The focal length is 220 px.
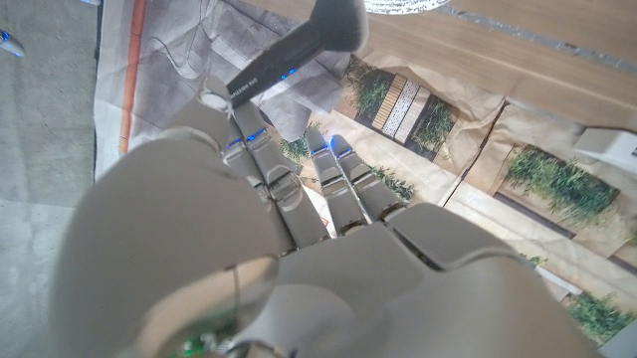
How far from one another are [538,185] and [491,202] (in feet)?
0.32

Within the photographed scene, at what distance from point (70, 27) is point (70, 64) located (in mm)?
94

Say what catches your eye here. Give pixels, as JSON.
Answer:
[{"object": "brush", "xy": [289, 52]}, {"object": "plate", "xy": [404, 5]}]

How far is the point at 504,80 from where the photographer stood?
391mm

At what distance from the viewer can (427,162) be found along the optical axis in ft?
1.73

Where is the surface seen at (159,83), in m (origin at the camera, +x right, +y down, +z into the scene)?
(-0.465, -0.281, 0.674)

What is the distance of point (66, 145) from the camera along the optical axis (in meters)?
0.75

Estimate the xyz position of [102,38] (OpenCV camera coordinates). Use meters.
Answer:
(-0.653, -0.414, 0.690)

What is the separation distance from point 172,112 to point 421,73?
2.298 ft

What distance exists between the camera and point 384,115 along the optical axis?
1.746 feet

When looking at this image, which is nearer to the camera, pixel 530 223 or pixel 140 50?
pixel 530 223

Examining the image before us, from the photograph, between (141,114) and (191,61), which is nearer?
(191,61)

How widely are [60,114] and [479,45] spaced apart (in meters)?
1.10

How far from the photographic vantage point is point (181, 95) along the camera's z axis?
664 mm

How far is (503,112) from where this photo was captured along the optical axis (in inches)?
19.01

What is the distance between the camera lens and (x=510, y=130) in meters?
0.49

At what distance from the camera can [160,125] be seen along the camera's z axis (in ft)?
2.32

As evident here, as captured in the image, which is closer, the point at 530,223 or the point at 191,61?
the point at 530,223
